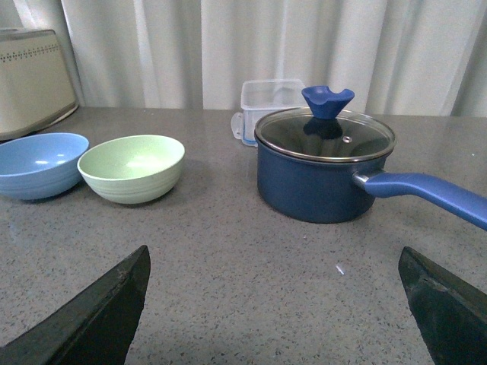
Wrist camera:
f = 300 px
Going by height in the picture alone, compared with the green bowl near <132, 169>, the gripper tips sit lower.
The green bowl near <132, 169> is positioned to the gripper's left.
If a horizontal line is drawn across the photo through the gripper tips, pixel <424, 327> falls below it.
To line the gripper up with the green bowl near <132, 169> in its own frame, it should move 0.175 m left and 0.134 m down.
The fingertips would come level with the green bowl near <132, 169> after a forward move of 0.327 m.
